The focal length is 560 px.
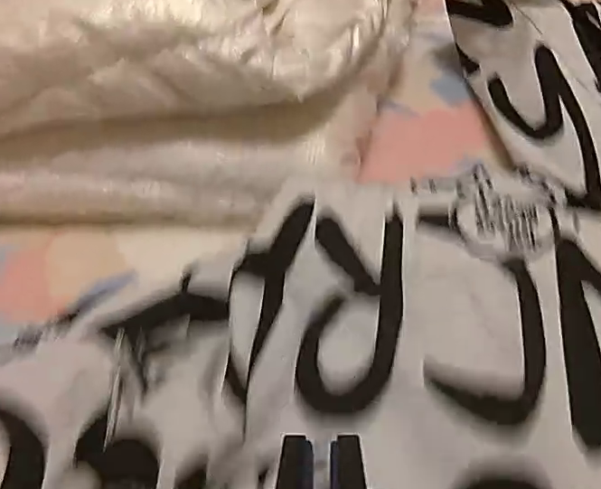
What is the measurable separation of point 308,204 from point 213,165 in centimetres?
5.0

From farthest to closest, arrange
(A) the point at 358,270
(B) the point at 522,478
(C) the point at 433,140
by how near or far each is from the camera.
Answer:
(C) the point at 433,140
(A) the point at 358,270
(B) the point at 522,478

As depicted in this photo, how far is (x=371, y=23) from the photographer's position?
0.902ft

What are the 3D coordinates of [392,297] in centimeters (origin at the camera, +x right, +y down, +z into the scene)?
(3.3, 1.9, 20.1)

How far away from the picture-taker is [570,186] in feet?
0.865

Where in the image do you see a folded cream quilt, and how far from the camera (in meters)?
(158, 30), 0.217 meters

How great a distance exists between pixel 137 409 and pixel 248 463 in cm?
4.2

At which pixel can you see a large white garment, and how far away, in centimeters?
(565, 364), 17.7 centimeters

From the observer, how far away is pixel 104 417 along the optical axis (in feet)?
0.553

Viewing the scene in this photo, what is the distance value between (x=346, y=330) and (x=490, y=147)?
0.178 m

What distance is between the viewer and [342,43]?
25.5 centimetres

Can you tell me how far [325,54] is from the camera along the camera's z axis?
24.7 centimetres

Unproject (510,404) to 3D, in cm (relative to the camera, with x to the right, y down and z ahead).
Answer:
(6.8, 5.1, 16.8)

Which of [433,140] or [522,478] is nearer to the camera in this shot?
[522,478]

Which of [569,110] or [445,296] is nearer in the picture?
[445,296]

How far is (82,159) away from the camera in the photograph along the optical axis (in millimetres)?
259

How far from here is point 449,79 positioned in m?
0.362

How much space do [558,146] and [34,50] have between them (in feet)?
0.866

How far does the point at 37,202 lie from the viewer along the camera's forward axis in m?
0.264
